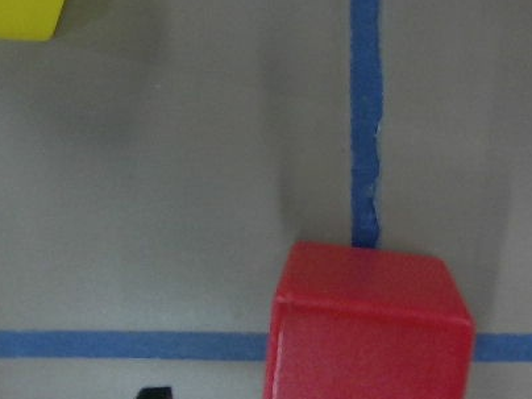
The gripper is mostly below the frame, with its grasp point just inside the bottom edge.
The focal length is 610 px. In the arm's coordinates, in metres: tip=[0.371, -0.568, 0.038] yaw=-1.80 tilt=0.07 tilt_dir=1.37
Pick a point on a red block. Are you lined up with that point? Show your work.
Red block: at (374, 328)
Going straight down, the gripper lands at: (355, 396)
Error right in the image ≈ 0.005 m
Error up in the image ≈ 0.022 m
Image right, in the arm's axes = (cos(yaw), sin(yaw)) = (cos(-1.80), sin(-1.80)) = (-0.227, -0.974)
Image up, in the arm's axes = (-sin(yaw), cos(yaw)) = (0.974, -0.227)
Move = error right × image right + error up × image up = 0.005 × (-0.227, -0.974) + 0.022 × (0.974, -0.227) = (0.020, -0.010) m
Target = tip + move = (0.371, -0.568) + (0.020, -0.010) = (0.391, -0.578) m
Length of the move = √(0.020² + (-0.010)²) = 0.022 m
Lined up (within 0.02 m)? 0.022 ≥ 0.02, so no
